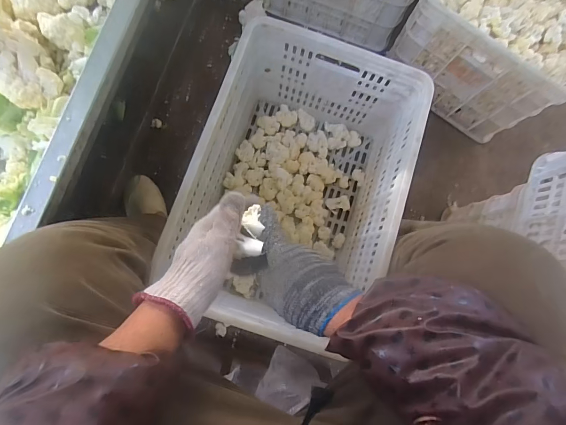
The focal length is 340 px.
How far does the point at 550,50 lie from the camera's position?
0.667 metres

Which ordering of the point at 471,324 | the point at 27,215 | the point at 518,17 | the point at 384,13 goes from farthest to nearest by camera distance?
the point at 384,13, the point at 518,17, the point at 27,215, the point at 471,324

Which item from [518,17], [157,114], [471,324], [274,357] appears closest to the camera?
[471,324]

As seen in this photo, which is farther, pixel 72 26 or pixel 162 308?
pixel 72 26

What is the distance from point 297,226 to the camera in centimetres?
77.7

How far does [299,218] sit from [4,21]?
0.587 m

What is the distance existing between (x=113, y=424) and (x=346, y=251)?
60.4 centimetres

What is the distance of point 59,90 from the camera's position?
459mm

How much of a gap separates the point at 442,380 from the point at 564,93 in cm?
63.5

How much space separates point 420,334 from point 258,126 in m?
0.636

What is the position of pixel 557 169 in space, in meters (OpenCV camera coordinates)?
(0.451, -0.070, 0.560)

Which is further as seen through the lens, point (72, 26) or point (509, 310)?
point (72, 26)

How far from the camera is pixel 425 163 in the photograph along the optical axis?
0.879 meters

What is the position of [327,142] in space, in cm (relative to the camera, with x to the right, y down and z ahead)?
(10.7, -16.7, 81.3)

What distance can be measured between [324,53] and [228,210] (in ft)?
1.317

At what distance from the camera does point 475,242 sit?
14.31 inches

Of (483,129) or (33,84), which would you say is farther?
(483,129)

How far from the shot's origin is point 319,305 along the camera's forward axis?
33.5cm

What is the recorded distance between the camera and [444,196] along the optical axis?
85.9 cm

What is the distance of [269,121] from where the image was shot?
0.815 metres

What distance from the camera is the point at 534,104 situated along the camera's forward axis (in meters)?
0.686

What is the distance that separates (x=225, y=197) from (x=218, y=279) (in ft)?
0.289

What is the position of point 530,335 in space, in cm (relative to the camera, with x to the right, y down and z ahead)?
(22.1, 11.0, 30.5)
